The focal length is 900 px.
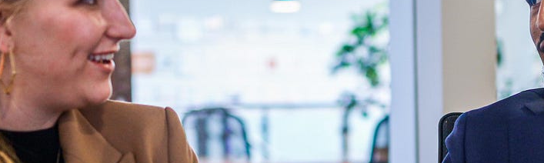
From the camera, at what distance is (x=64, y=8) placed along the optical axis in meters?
1.23

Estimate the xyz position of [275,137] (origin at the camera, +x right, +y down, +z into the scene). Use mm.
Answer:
(52, 699, 11271)

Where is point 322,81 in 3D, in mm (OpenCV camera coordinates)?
(672, -5, 11826)

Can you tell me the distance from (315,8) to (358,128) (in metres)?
1.67

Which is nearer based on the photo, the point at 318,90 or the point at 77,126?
the point at 77,126

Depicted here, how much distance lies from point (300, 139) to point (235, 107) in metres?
1.12

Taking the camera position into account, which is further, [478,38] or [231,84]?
[231,84]

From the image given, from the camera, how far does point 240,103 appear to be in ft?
36.4

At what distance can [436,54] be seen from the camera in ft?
7.44

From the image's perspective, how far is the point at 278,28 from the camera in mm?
11504

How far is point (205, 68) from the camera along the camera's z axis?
1108 centimetres

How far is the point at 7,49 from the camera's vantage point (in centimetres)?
127

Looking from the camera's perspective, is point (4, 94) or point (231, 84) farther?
point (231, 84)

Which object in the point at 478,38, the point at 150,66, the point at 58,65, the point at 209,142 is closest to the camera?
the point at 58,65

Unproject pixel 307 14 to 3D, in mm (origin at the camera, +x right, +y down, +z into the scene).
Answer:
(461, -861, 11627)

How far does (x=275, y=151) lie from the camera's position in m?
11.2

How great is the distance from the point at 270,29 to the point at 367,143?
193 centimetres

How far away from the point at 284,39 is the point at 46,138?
33.5 ft

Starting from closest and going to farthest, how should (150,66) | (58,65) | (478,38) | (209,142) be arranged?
(58,65)
(478,38)
(209,142)
(150,66)

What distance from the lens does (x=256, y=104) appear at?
1124 cm

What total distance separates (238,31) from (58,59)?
9981 mm

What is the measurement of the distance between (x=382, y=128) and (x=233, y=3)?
586 cm

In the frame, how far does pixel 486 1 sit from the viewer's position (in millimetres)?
2295
